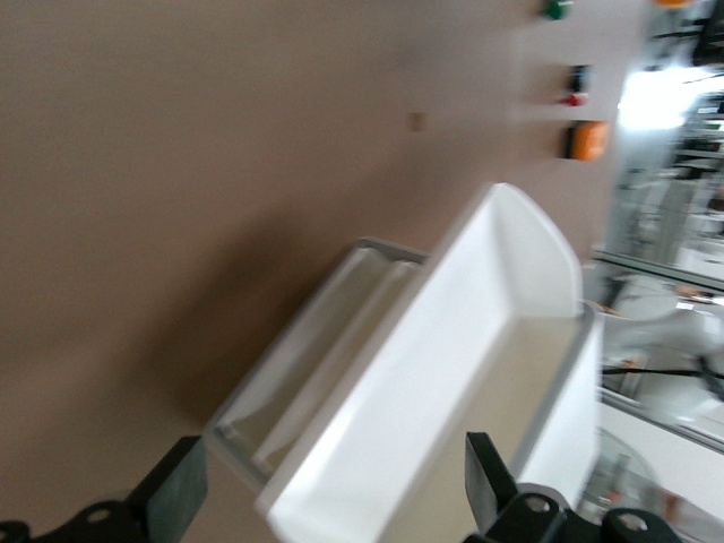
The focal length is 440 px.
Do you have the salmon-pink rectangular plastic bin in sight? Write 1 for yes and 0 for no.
0
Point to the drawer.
x=475, y=339
